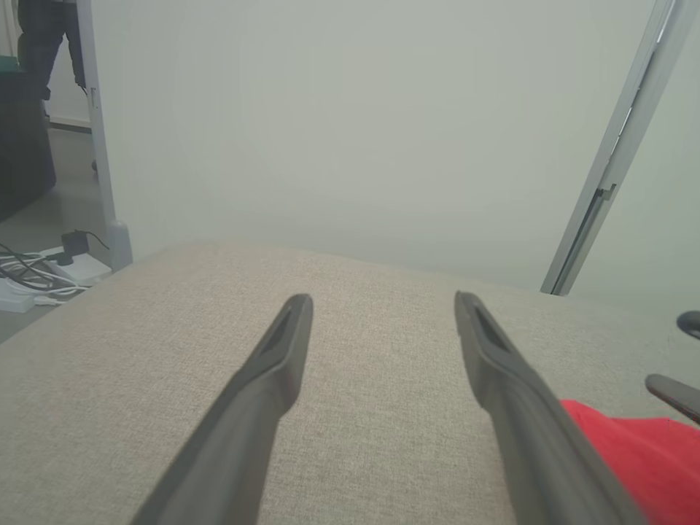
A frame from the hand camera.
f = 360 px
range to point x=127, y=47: 0.659 m
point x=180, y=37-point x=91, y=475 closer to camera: point x=91, y=475
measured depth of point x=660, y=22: 0.548 m
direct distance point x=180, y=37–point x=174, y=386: 0.630 m
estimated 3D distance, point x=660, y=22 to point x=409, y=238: 0.576 m
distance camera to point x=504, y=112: 0.634 m
